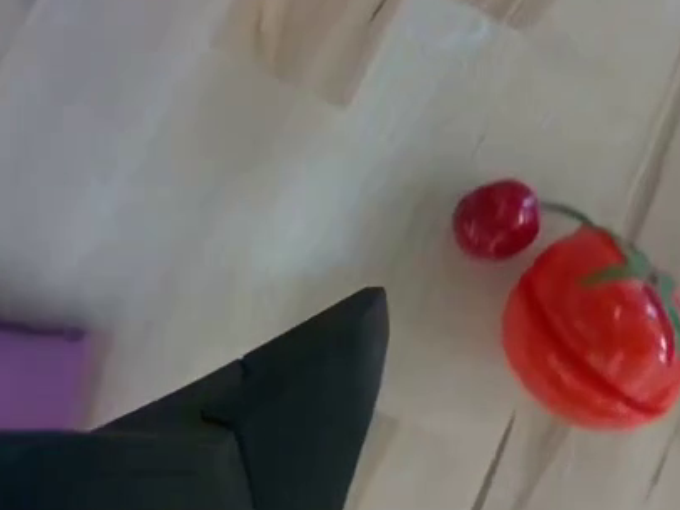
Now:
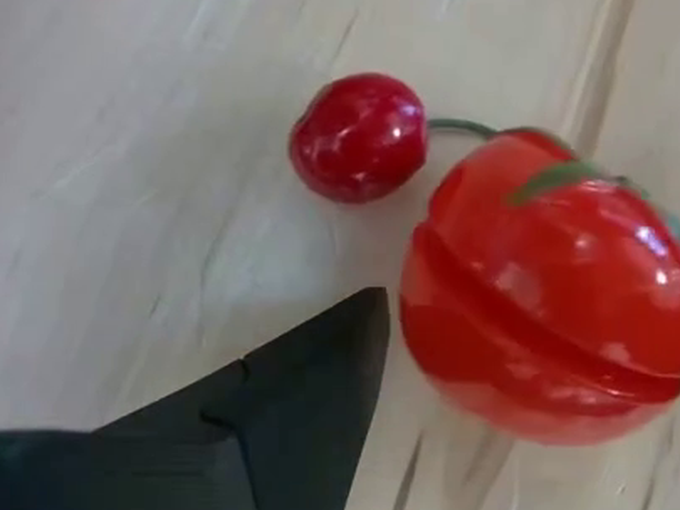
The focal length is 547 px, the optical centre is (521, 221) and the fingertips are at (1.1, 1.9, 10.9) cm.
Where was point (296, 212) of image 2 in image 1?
[446, 258]
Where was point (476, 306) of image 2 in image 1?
[550, 340]
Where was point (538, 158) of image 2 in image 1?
[601, 257]
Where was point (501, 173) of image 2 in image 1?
[577, 262]
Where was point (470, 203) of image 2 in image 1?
[556, 278]
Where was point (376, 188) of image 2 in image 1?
[504, 253]
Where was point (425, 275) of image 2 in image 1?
[524, 315]
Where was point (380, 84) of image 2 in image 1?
[513, 189]
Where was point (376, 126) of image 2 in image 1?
[509, 217]
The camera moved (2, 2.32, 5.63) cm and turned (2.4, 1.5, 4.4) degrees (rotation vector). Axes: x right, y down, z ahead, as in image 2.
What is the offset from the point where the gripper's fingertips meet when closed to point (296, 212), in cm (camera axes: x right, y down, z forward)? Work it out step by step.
Match in image 1: (446, 258)
Lens distortion: small
With the camera's turn undone = (446, 258) rotated by (-2.4, -1.5, -4.4) degrees = (435, 288)
Parallax in x = 435 - 296 = 139 px
Pixels from centre = 435 - 521 = -86 px
Depth = (focal length × move right - pixels from centre × move ahead) / parallax = (547 × 2 - (-86) × 5.63) / 139 = (1094 - (-484.18)) / 139 = 1578.18 / 139 = 11.4 cm
Right of the camera = (x - centre x) × depth / focal length = (296 - 521) × 11.4 / 547 = -4.7 cm
Down from the camera = (y - centre y) × depth / focal length = (212 - 221) × 11.4 / 547 = -0.2 cm
From the fingertips = (right, down, depth) - fingertips = (-4.7, -0.2, 11.4) - (1.1, 1.9, 10.9) = (-5.8, -2.1, 0.5) cm
Between the fingers? no
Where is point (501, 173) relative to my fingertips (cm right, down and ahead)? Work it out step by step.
Match in image 1: (577, 262)
Lens distortion: small
With the camera's turn undone = (577, 262) rotated by (-2.4, -1.5, -4.4) degrees = (567, 281)
Parallax in y = 281 - 173 = 108 px
Pixels from centre = 281 - 221 = 60 px
Depth = (focal length × move down - pixels from centre × move ahead) / parallax = (547 × 2.32 - 60 × 5.63) / 108 = (1269.04 - 337.8) / 108 = 931.24 / 108 = 8.6 cm
Right of the camera = (x - centre x) × depth / focal length = (501 - 521) × 8.6 / 547 = -0.3 cm
Down from the camera = (y - centre y) × depth / focal length = (173 - 221) × 8.6 / 547 = -0.8 cm
From the fingertips = (right, down, depth) - fingertips = (-0.3, -0.8, 8.6) - (1.1, 1.9, 10.9) = (-1.4, -2.7, -2.3) cm
Between the fingers? no
